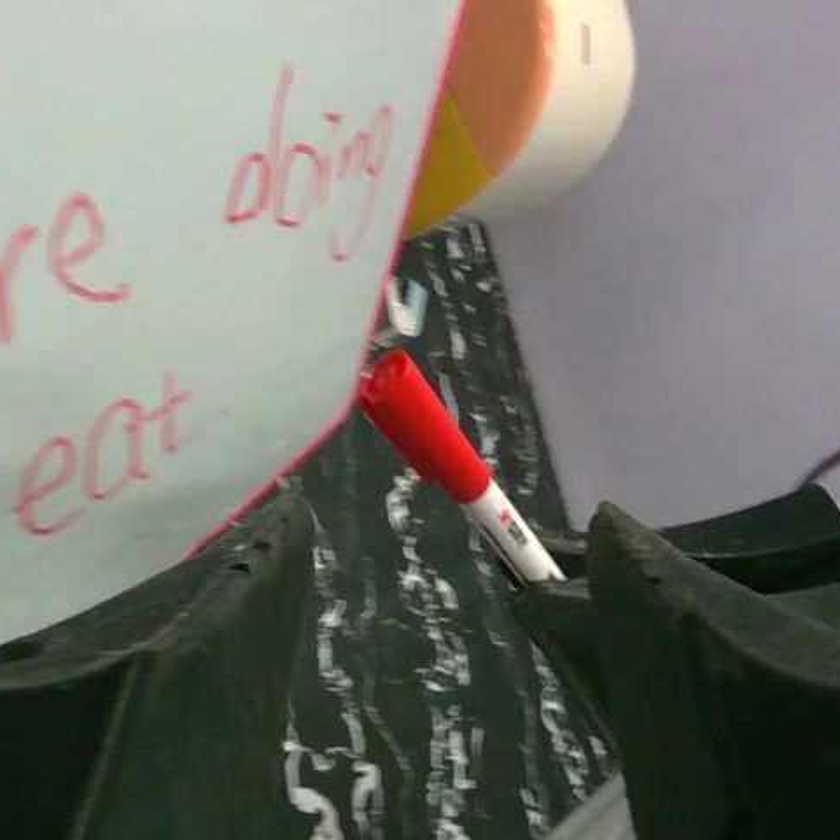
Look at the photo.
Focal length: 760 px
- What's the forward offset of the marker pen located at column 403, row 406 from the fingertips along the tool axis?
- 0.7in
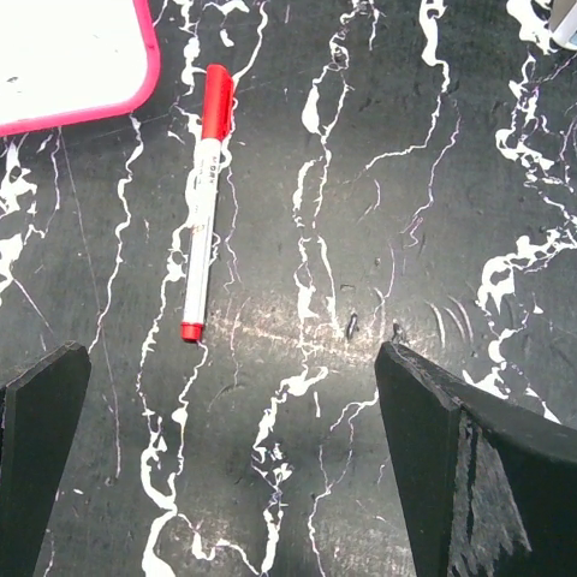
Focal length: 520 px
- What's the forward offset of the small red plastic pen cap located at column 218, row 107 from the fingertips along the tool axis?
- 6.3in
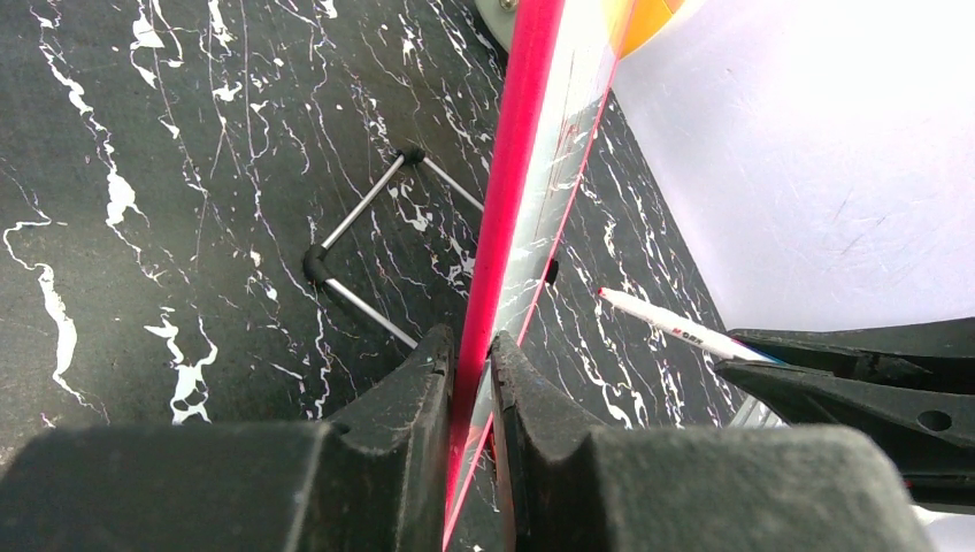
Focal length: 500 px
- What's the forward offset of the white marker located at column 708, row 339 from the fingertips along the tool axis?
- 1.9in
